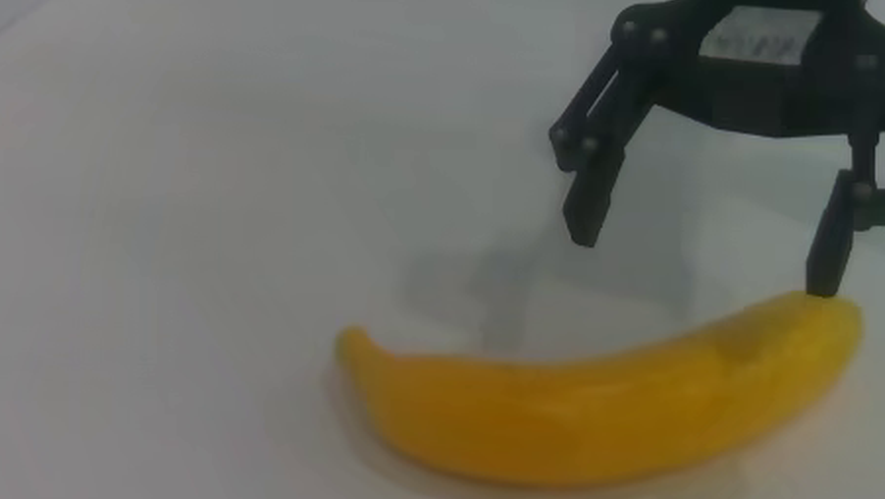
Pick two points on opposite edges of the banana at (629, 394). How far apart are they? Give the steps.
True size ≈ 15.6 cm
Edges: (370, 415), (837, 378)
Apparent size = sqrt((837 - 370)^2 + (415 - 378)^2) = 468 px
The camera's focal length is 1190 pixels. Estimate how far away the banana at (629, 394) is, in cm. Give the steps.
Distance from the camera = focal length * true size / apparent size = 1190 * 15.6 / 468 = 39.7 cm
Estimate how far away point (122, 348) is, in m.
0.43
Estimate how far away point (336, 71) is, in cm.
62.9
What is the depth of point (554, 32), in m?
0.67
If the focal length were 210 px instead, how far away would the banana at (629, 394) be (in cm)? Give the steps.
Distance from the camera = focal length * true size / apparent size = 210 * 15.6 / 468 = 7.0 cm
